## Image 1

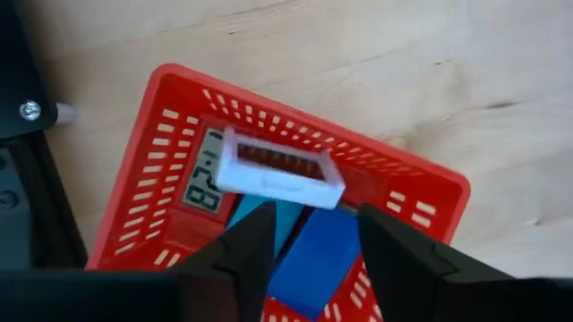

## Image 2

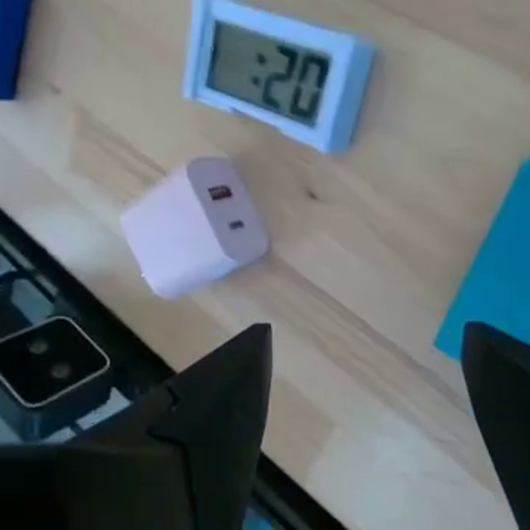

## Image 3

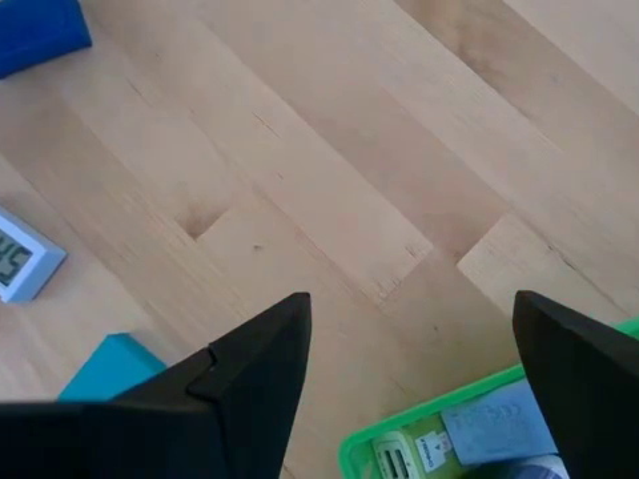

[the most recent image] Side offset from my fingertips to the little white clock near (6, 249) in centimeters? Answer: Around 21.4cm to the left.
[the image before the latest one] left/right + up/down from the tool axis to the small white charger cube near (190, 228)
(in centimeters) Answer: 6.0cm to the left and 0.7cm up in the tool frame.
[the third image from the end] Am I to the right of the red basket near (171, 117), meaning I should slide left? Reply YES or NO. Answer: YES
